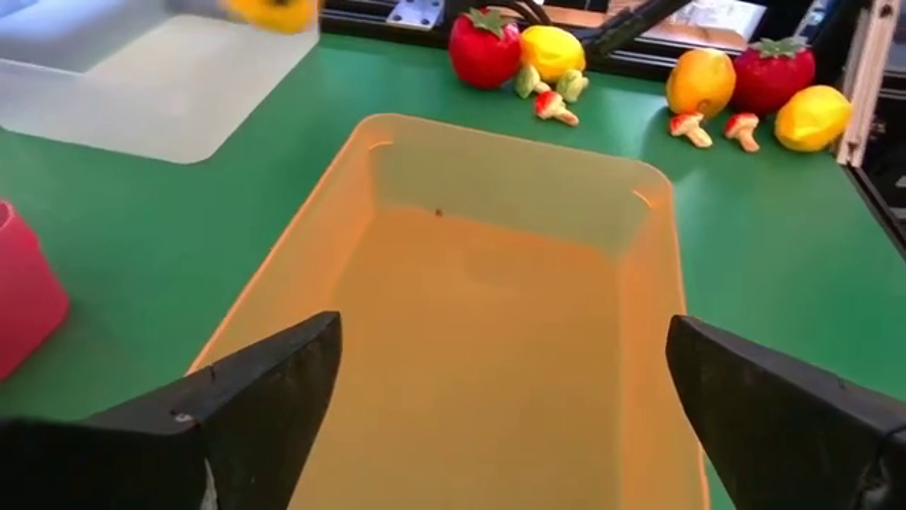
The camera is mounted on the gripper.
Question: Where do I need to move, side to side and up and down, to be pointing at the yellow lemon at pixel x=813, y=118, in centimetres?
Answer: right 30.1 and up 3.5

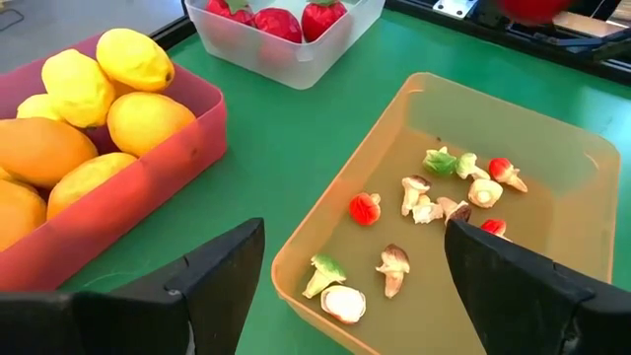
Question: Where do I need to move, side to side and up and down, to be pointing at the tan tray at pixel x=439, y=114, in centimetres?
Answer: right 11.5 and up 0.6

